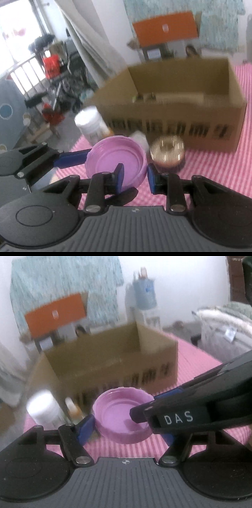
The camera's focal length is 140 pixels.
What's the camera depth reading for the gold-topped dark jar at (167, 153)? I'd estimate 21.9 centimeters.
Depth estimate for point (50, 94), please. Close to 156.8 centimeters.
How much greater is the camera distance to point (133, 66) than to the open box at (175, 114)? Roughly 21.0 centimeters farther from the camera.
Which one's nearer, the white bottle at (91, 124) or point (180, 101)? Point (180, 101) is closer.
Relative to the camera, is point (18, 154) nearer than point (231, 86)? yes
How far is the white charger at (140, 136) from where the picture was taken? I'd say 26.3 centimeters.
Which one is farther, camera-wise: point (202, 227) or point (213, 27)? Point (213, 27) sits farther back.
